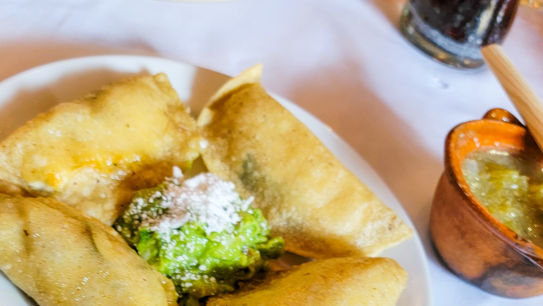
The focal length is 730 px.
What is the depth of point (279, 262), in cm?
40.0
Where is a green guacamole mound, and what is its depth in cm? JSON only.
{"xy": [199, 249], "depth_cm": 35.8}
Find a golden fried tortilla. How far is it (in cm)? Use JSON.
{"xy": [82, 283], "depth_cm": 32.5}
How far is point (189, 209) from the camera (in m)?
0.36
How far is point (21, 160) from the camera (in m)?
0.35
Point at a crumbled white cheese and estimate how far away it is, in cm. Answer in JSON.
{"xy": [192, 204], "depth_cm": 36.1}
